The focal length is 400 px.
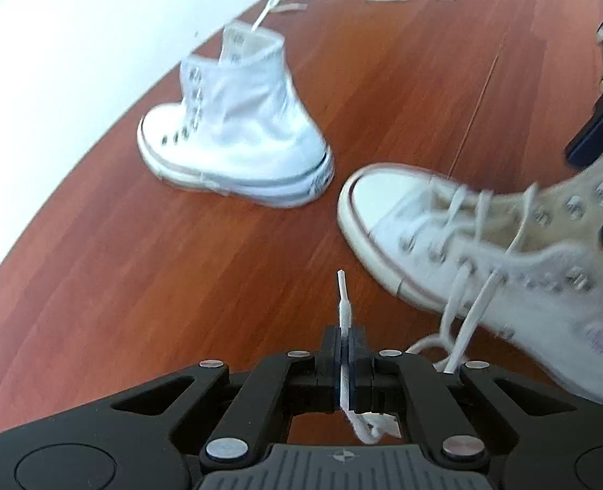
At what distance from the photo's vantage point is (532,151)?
0.988 feet

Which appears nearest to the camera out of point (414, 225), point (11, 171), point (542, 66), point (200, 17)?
point (414, 225)

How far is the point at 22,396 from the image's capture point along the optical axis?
1.001 ft

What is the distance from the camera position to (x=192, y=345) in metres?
0.288

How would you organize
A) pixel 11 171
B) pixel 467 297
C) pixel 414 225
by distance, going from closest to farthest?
pixel 467 297
pixel 414 225
pixel 11 171

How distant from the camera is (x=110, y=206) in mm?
419

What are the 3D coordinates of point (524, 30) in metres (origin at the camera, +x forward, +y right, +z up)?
(0.416, 0.290, 0.288)

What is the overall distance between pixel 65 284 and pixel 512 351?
0.412 metres

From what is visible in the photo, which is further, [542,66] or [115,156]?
[115,156]

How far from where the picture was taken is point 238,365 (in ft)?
0.883

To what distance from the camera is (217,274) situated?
32.0cm

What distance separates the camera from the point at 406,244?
23.1 centimetres

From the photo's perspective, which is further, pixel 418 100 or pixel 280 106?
pixel 418 100

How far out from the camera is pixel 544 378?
7.84 inches

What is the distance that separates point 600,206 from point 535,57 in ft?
1.057

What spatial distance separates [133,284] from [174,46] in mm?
440

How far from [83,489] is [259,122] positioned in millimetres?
274

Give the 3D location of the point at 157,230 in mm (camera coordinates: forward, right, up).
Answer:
(371, -140, 14)

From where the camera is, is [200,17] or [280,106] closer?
[280,106]

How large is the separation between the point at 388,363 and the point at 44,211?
20.81 inches

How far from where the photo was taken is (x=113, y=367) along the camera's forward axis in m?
0.297

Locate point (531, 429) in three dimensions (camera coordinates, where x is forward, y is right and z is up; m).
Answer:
(0.059, 0.041, -0.035)

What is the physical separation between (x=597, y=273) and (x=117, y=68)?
24.47 inches
